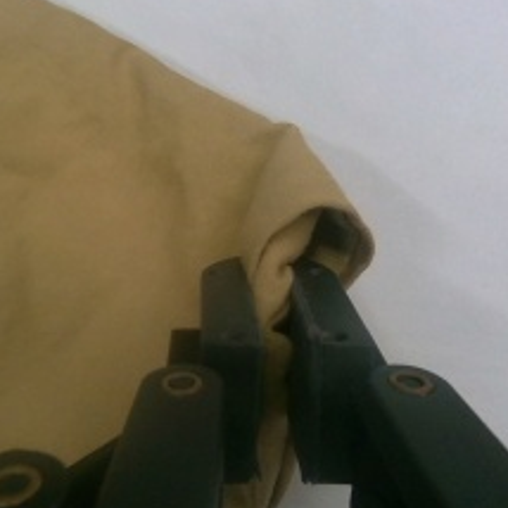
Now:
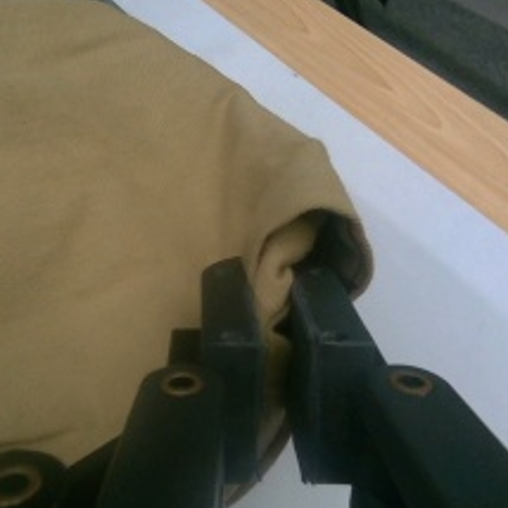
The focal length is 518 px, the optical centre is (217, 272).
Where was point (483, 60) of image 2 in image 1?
out of view
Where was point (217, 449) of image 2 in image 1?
on the gripper
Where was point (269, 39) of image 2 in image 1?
out of view
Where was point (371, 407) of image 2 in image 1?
on the gripper
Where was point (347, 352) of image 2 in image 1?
on the gripper
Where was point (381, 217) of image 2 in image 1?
out of view
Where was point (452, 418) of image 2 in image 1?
on the gripper
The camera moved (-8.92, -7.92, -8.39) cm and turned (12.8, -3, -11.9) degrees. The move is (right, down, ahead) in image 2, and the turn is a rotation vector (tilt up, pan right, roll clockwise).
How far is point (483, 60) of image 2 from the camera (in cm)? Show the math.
Match in image 1: out of view, so can't triangulate
Depth: about 130.9 cm
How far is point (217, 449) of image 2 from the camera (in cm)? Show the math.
Match in image 1: it moves with the camera, so can't triangulate
Depth: about 5.9 cm
